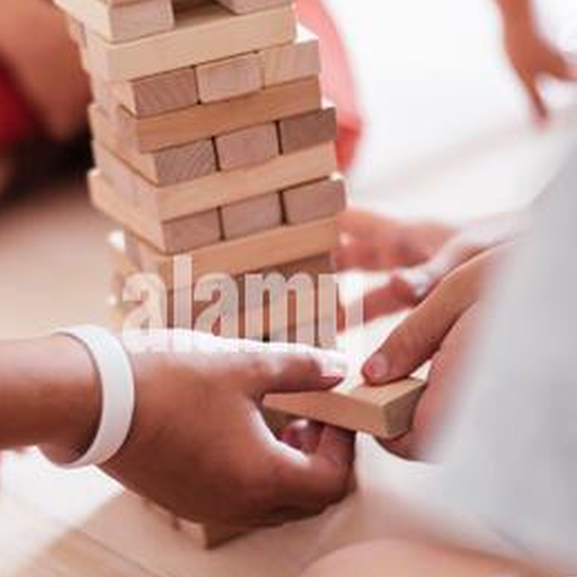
Give your best guess for how wide the white wristband is.
1.2 centimetres
Quick one: depth of the white wristband?
A) 180.4 centimetres B) 91.7 centimetres
B
distance the wooden block tower near (201, 99) and the white wristband near (110, 393)
A) 6.9 centimetres B) 3.9 centimetres C) 2.2 centimetres D) 12.3 centimetres
D
Need depth of the wooden block tower from the camera.
A) 44.8 centimetres B) 96.6 centimetres
B
